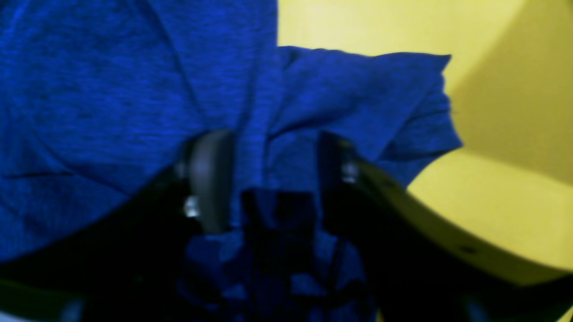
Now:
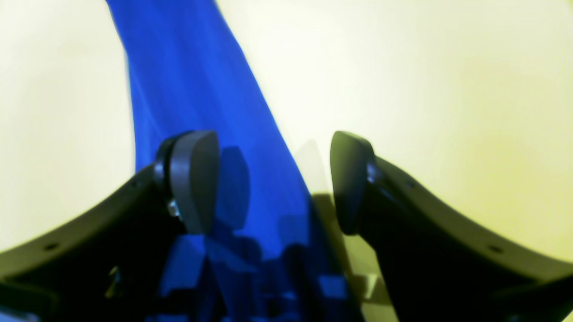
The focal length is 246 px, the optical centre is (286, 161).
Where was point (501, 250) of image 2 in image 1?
on the gripper
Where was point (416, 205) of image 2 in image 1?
on the gripper
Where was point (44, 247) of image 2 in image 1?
on the gripper
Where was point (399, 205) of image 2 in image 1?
on the gripper
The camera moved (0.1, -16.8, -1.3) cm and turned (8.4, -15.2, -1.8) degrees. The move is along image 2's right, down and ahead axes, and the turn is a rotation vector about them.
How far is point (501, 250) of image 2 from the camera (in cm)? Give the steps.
Same point in image 1: it moves with the camera, so can't triangulate
Estimated depth ≈ 4.8 cm
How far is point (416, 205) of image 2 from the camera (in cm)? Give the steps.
Same point in image 1: it moves with the camera, so can't triangulate
Estimated depth ≈ 6.2 cm
